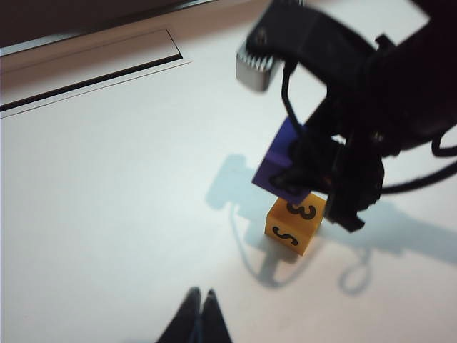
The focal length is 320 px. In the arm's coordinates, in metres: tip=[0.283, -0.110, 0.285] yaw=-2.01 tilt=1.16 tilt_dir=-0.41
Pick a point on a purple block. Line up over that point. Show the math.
Purple block: at (275, 168)
Spot straight below the gripper: below the picture
Error right in the picture ≈ 0.035 m
Error up in the picture ≈ 0.144 m
Picture right, in the arm's axes = (cos(yaw), sin(yaw)) = (cos(-2.01), sin(-2.01)) = (-0.425, -0.905)
Picture up, in the arm's axes = (-sin(yaw), cos(yaw)) = (0.905, -0.425)
Move = error right * picture right + error up * picture up = 0.035 * (-0.425, -0.905) + 0.144 * (0.905, -0.425) = (0.115, -0.093) m
Target = tip + move = (0.283, -0.110) + (0.115, -0.093) = (0.398, -0.203) m
Distance to move = sqrt(0.115^2 + (-0.093)^2) = 0.148 m
Already lined up (within 0.02 m)? 0.148 >= 0.02, so no
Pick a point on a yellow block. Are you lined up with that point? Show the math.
Yellow block: at (294, 225)
Spot straight below the gripper: below the picture
Error right in the picture ≈ 0.059 m
Error up in the picture ≈ 0.134 m
Picture right, in the arm's axes = (cos(yaw), sin(yaw)) = (cos(-2.01), sin(-2.01)) = (-0.425, -0.905)
Picture up, in the arm's axes = (-sin(yaw), cos(yaw)) = (0.905, -0.425)
Move = error right * picture right + error up * picture up = 0.059 * (-0.425, -0.905) + 0.134 * (0.905, -0.425) = (0.096, -0.110) m
Target = tip + move = (0.283, -0.110) + (0.096, -0.110) = (0.379, -0.220) m
Distance to move = sqrt(0.096^2 + (-0.110)^2) = 0.146 m
Lined up (within 0.02 m)? 0.146 >= 0.02, so no
